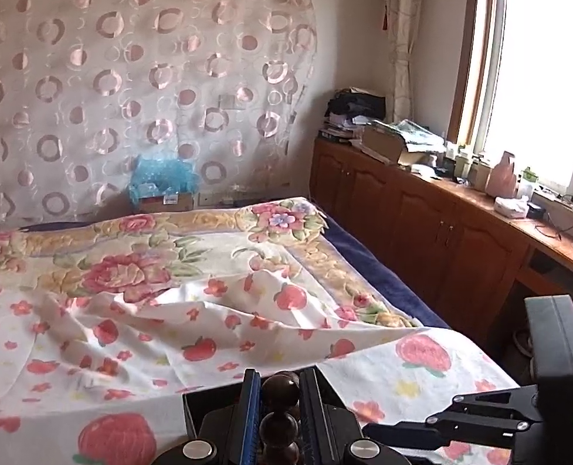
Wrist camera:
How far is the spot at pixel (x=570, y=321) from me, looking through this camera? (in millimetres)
The spot at pixel (x=570, y=321) sits about 118 millimetres away.
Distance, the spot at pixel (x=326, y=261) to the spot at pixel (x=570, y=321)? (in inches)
Around 43.1 inches, point to point.
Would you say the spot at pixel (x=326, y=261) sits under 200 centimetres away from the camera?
yes
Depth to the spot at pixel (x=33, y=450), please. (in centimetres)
It's roughly 22.4 centimetres from the lens.
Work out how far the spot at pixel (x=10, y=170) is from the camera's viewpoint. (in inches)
The camera is 58.8 inches from the spot at pixel (x=10, y=170).
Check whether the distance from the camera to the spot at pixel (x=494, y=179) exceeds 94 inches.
no
